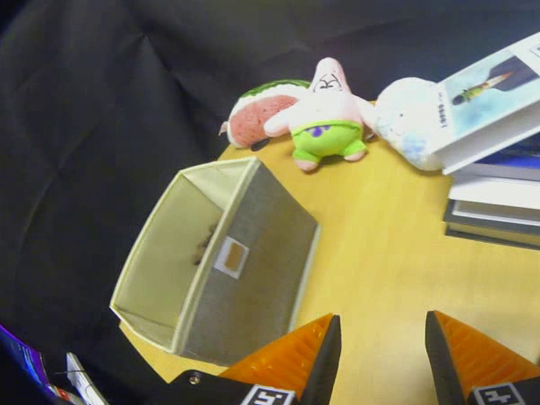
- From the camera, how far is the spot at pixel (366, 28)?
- 0.534 metres
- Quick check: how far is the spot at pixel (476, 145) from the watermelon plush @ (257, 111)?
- 0.520 metres
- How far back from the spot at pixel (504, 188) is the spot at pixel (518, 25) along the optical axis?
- 0.089 metres
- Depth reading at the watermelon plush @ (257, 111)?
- 0.652 metres
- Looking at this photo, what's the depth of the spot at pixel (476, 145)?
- 0.216 metres
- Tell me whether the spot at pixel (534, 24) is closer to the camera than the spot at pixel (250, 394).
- No
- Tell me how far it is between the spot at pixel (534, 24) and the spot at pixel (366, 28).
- 0.370 metres
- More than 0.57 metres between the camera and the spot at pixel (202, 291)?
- No
